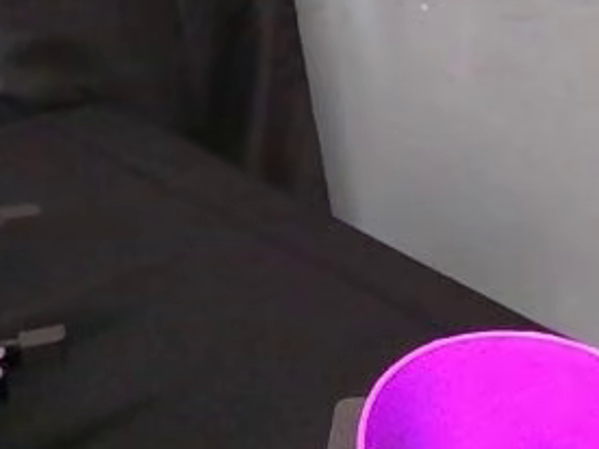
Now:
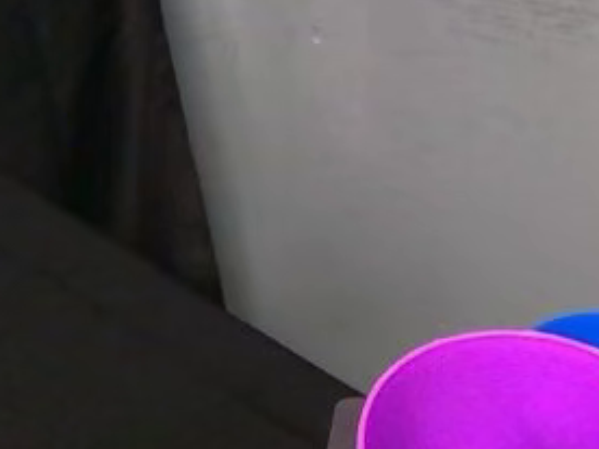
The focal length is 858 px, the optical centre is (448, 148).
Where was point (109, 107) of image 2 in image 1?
[238, 69]
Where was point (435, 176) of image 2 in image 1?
[537, 130]
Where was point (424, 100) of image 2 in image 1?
[529, 60]
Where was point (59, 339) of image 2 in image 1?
[238, 261]
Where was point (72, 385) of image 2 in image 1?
[257, 296]
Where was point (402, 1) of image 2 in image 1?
out of view
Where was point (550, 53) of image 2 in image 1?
out of view
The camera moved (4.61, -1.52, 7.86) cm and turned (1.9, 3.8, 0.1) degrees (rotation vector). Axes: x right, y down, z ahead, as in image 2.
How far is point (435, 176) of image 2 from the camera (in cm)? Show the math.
In image 1: (537, 130)
Lens distortion: small
Without the rotation = (537, 130) rotated by (-1.9, -3.8, -0.1) degrees = (480, 158)
Disparity in x = 480 - 435 = 45 px
Pixels from centre = 480 - 448 = 32 px
Depth = (focal length * move right - pixels from centre * move ahead) / disparity = (858 * 4.61 - 32 * 7.86) / 45 = (3955.38 - 251.52) / 45 = 3703.86 / 45 = 82.3 cm
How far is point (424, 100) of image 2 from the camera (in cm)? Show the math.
In image 1: (529, 60)
Lens distortion: small
Without the rotation = (529, 60) rotated by (-1.9, -3.8, -0.1) degrees = (472, 89)
Disparity in x = 472 - 424 = 48 px
Pixels from centre = 472 - 448 = 24 px
Depth = (focal length * move right - pixels from centre * move ahead) / disparity = (858 * 4.61 - 24 * 7.86) / 48 = (3955.38 - 188.64) / 48 = 3766.74 / 48 = 78.5 cm
